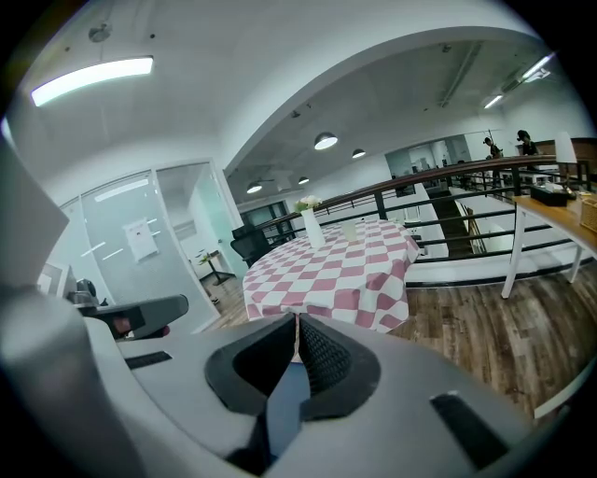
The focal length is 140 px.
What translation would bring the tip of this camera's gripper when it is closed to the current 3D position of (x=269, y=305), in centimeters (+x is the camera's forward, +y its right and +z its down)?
(36.3, -9.8, 16.7)

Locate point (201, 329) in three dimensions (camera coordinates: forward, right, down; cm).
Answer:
(160.1, -139.0, 122.9)

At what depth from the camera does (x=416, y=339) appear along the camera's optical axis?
0.676 m

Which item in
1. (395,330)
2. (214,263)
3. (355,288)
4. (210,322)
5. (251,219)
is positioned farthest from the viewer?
(251,219)

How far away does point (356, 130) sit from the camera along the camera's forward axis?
160.18 inches

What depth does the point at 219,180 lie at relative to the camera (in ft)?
6.752

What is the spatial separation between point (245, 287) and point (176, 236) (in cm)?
165.2

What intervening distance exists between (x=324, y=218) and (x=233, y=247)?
5.975 m

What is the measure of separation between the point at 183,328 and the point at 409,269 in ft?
9.363

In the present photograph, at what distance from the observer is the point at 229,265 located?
10.074 feet

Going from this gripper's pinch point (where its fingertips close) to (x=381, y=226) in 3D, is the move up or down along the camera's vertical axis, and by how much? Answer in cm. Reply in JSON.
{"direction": "up", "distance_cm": 15.5}

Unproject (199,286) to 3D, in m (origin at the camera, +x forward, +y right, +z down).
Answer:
(1.696, -1.401, 0.601)

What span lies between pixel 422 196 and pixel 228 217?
5694mm

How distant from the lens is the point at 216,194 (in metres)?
2.156

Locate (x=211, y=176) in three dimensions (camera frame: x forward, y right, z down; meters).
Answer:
(2.067, -1.508, -1.144)

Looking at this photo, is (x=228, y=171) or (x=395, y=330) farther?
(x=228, y=171)

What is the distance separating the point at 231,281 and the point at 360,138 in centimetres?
638.3

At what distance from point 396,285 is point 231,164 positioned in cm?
264.1

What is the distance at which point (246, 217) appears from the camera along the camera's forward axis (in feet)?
17.866

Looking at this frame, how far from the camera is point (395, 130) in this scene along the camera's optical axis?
3595 mm

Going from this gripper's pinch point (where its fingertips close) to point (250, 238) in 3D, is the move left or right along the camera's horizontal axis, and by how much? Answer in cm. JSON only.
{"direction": "left", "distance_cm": 68.9}

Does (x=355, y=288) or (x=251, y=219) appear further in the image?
(x=251, y=219)

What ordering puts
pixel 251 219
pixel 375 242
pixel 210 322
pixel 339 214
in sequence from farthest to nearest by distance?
1. pixel 339 214
2. pixel 251 219
3. pixel 210 322
4. pixel 375 242

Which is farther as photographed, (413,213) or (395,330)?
(413,213)

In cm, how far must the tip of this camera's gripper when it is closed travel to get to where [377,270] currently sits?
41.3

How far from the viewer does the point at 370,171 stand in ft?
16.576

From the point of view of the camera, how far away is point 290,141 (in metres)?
3.971
